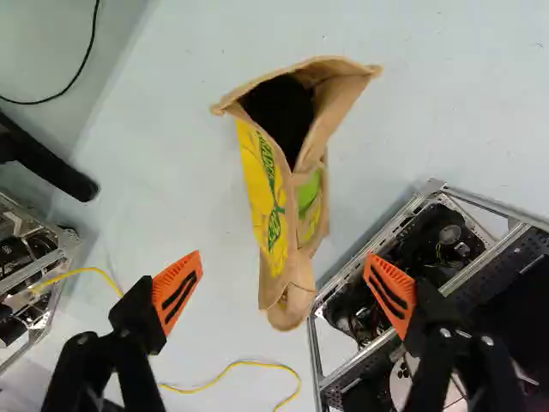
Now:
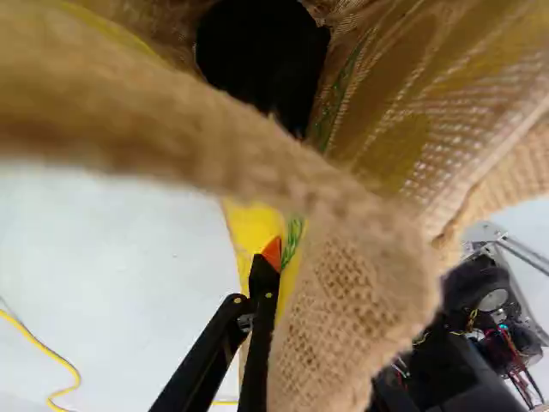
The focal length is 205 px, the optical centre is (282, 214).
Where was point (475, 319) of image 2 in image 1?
[441, 252]
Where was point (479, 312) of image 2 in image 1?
[441, 245]
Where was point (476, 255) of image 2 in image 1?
[433, 205]
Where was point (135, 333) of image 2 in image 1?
[202, 296]
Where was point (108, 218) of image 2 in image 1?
[188, 208]
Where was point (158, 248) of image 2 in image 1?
[217, 226]
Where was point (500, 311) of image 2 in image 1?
[462, 244]
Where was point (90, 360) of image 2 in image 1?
hidden
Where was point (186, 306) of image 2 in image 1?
[235, 271]
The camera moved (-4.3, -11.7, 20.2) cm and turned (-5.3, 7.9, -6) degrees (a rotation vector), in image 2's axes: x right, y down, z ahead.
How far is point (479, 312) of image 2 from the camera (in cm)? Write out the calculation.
Same point in image 1: (441, 245)
Lens distortion: small
With the camera's turn undone = (441, 245) rotated by (5.3, -7.9, 6) degrees = (396, 237)
Disparity in x = 396 - 479 = -83 px
Pixels from centre = 396 - 282 = 114 px
Depth = (focal length · move right - pixels from centre · move ahead) / disparity = (205 · (-4.3) - 114 · 20.2) / (-83) = (-881.5 - 2302.8) / (-83) = -3184.3 / (-83) = 38.4 cm
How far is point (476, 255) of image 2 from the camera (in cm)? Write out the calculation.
Same point in image 1: (433, 205)
Lens distortion: small
With the camera's turn undone = (433, 205) rotated by (5.3, -7.9, 6) degrees = (395, 201)
Disparity in x = 395 - 476 = -81 px
Pixels from centre = 395 - 282 = 113 px
Depth = (focal length · move right - pixels from centre · move ahead) / disparity = (205 · (-4.3) - 113 · 20.2) / (-81) = (-881.5 - 2282.6) / (-81) = -3164.1 / (-81) = 39.1 cm
